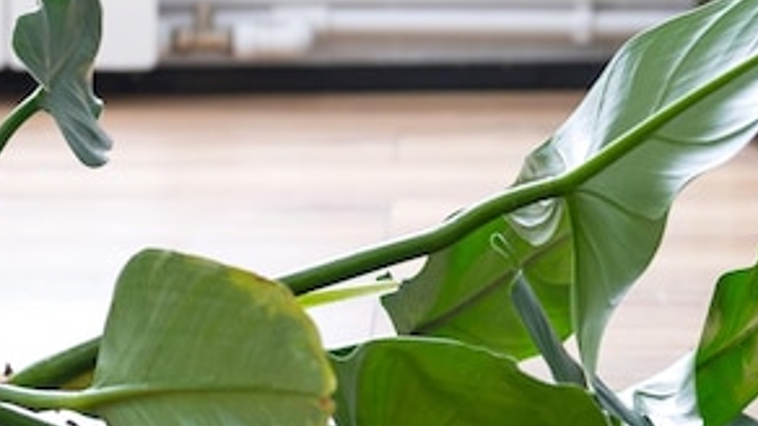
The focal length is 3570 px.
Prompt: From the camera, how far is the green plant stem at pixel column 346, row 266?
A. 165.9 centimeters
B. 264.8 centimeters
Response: A.

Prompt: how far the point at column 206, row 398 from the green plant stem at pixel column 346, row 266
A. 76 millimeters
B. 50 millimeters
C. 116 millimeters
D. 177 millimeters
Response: D.

